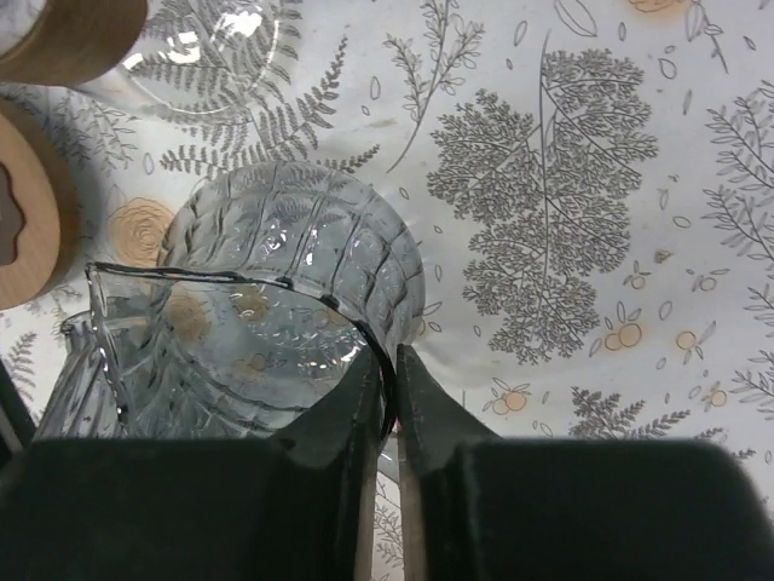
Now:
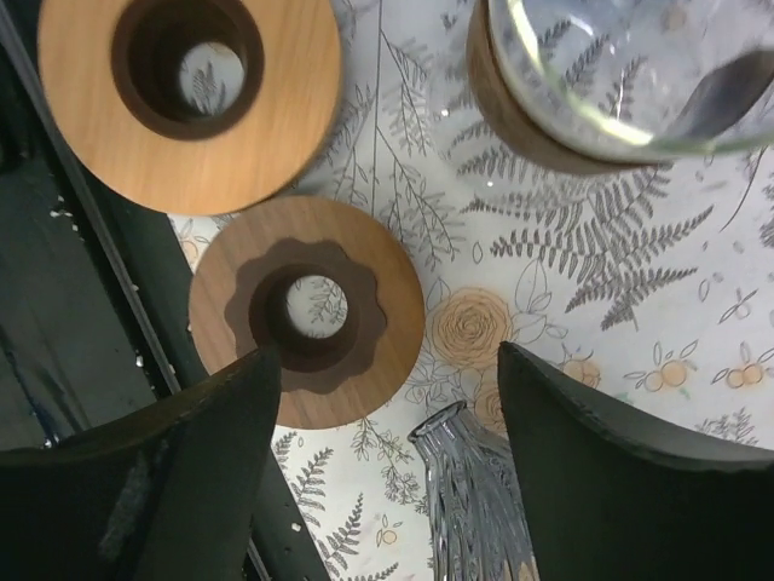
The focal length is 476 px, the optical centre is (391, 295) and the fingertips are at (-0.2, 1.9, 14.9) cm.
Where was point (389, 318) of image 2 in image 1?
[27, 215]
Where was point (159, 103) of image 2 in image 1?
out of view
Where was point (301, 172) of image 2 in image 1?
out of view
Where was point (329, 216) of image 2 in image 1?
out of view
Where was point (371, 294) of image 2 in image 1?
[5, 190]
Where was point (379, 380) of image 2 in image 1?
[26, 274]
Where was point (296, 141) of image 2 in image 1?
out of view
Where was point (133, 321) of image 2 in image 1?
out of view
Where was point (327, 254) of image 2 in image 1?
out of view
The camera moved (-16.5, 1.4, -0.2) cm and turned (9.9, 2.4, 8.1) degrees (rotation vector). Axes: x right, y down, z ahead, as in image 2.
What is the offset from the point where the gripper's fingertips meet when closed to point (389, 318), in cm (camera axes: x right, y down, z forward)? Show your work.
In image 1: (27, 215)
Lens distortion: small
Without the rotation = (27, 215) rotated by (-9.9, -2.4, -8.1) degrees = (-6, 351)
Shift in x = -6 - 389 = -395 px
Pixels from centre = -6 - 391 = -397 px
Depth = (focal length × move right - pixels from centre × move ahead) / shift = (476 × (-16.5) - (-397) × (-0.2)) / (-395) = (-7854 - 79.4) / (-395) = -7933.4 / (-395) = 20.1 cm
Right of the camera = (x - centre x) × depth / focal length = (389 - 391) × 20.1 / 476 = -0.1 cm
Down from the camera = (y - centre y) × depth / focal length = (318 - 295) × 20.1 / 476 = 1.0 cm
From the fingertips = (right, down, depth) - fingertips = (-0.1, 1.0, 20.1) - (-0.2, 1.9, 14.9) = (0.1, -0.9, 5.2) cm
Would closing now pinch that exact spot? no
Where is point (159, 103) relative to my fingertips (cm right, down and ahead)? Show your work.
In image 1: out of view, so can't triangulate
Depth by eye ≈ 19.6 cm
Right of the camera ≈ -9.7 cm
Down from the camera ≈ -8.0 cm
From the fingertips = (right, down, depth) - fingertips = (-9.7, -8.0, 19.6) - (-0.2, 1.9, 14.9) = (-9.5, -9.9, 4.7) cm
Would closing now pinch that exact spot? no
